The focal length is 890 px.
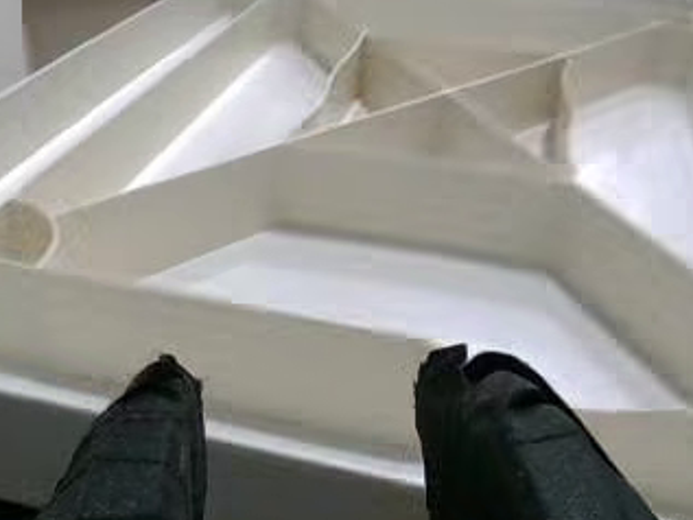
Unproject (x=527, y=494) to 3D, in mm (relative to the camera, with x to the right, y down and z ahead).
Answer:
(14, 19, 72)

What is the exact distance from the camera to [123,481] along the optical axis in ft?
0.237

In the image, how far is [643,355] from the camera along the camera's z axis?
21.0 centimetres

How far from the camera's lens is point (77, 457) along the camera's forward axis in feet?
0.262

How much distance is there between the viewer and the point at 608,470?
0.076 meters

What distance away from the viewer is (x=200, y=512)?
0.287 ft

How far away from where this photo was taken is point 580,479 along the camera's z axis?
0.074 metres

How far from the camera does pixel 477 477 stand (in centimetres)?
8.1

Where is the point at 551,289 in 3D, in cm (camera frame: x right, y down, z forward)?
(5.3, 0.8, 24.0)

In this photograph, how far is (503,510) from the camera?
7.5 centimetres

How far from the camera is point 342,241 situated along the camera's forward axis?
10.08 inches
